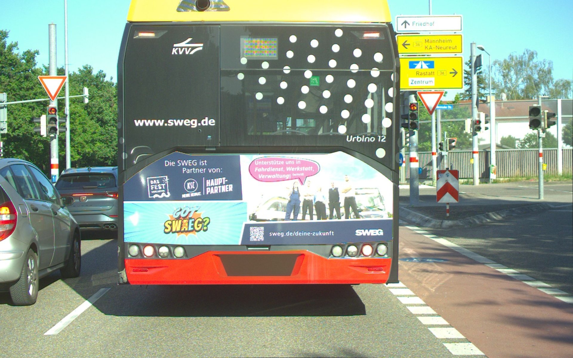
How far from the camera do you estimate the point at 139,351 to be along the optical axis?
8140 millimetres

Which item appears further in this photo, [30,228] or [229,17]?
[30,228]

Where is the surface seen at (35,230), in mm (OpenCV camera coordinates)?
(-2667, 586, 10938)

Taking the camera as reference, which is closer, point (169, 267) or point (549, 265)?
point (169, 267)

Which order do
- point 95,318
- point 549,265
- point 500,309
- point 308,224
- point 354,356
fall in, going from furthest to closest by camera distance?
point 549,265 > point 500,309 > point 95,318 > point 308,224 > point 354,356

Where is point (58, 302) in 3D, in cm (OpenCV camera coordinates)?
(-247, 138, 1120)

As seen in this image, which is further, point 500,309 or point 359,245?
point 500,309

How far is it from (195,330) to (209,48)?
2.51 m

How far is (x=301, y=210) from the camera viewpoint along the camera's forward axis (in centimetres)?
907

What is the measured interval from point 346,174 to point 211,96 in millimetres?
1373

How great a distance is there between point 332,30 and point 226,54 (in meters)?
0.96

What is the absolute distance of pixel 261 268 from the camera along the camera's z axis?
30.1 ft

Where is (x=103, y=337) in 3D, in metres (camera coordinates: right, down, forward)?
(-1.56, 1.39, 8.79)

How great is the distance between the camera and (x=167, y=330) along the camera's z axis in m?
9.15

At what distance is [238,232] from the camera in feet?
29.7

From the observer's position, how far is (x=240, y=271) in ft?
30.1

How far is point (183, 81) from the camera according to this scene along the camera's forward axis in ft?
29.6

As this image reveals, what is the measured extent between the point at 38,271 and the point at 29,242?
1.22 feet

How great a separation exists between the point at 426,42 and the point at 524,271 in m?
17.3

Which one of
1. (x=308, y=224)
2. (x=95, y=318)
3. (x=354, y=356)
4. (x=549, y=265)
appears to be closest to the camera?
(x=354, y=356)

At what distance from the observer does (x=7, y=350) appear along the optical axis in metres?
8.32

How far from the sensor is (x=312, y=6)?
909 cm

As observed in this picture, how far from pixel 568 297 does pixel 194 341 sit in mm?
4839
